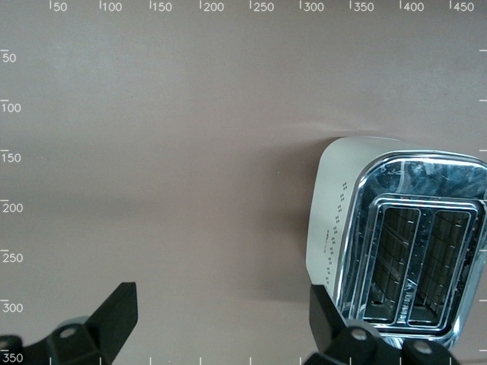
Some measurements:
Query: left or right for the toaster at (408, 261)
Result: Right
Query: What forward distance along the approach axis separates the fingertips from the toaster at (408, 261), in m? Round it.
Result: 0.14m
